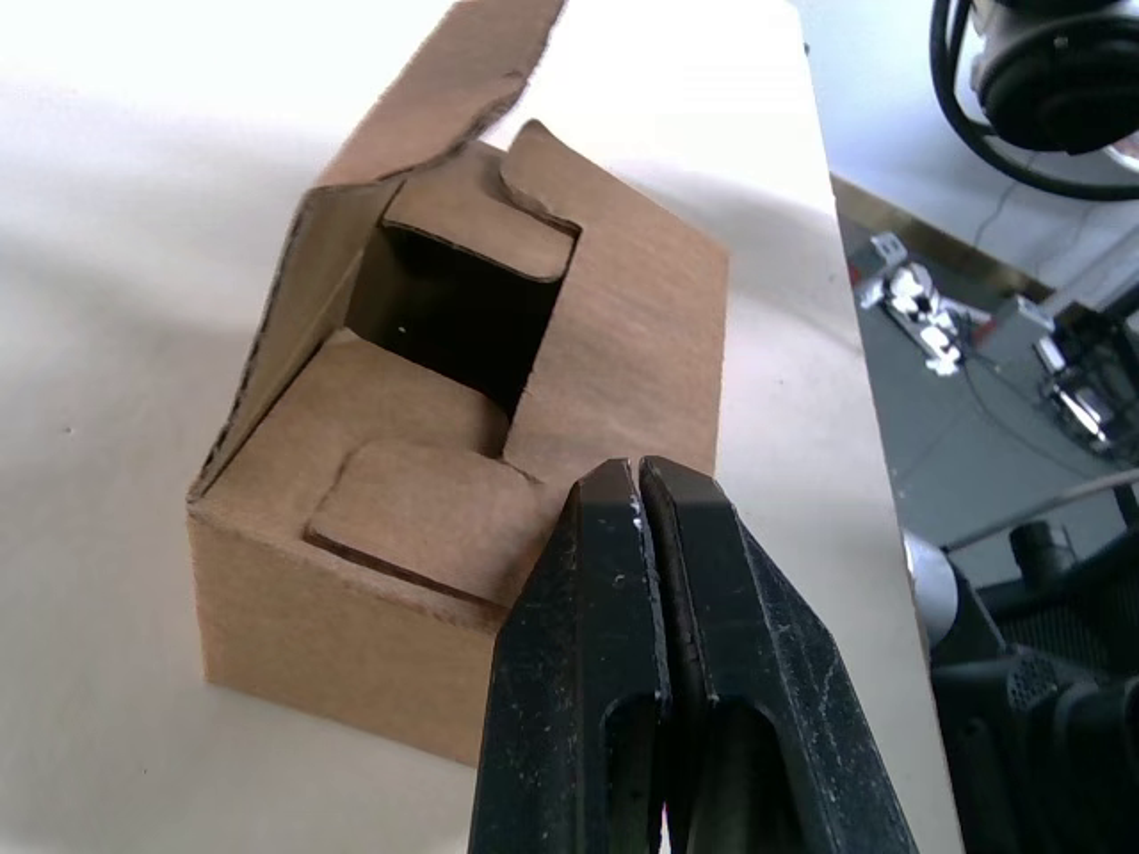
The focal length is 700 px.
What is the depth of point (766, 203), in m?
0.31
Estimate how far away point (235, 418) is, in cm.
8.6
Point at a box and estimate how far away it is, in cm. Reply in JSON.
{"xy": [410, 484], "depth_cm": 9.6}
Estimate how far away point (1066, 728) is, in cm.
27.4
